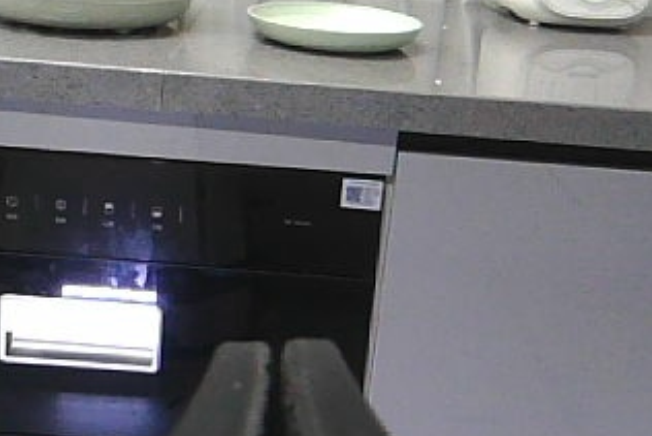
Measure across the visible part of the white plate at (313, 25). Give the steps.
Actual size ≈ 17.8 cm
Edges: (254, 22), (418, 31)
Size in the image = √((418 - 254)² + (31 - 22)²) = 164 px
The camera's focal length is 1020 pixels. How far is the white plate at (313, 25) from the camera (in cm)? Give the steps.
Distance from the camera = focal length · actual size / size in the image = 1020 · 17.8 / 164 = 110.7 cm
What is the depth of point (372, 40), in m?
1.071
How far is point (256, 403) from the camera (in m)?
0.099
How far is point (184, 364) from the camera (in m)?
1.058
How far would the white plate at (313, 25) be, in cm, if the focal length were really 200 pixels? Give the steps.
Distance from the camera = focal length · actual size / size in the image = 200 · 17.8 / 164 = 21.7 cm
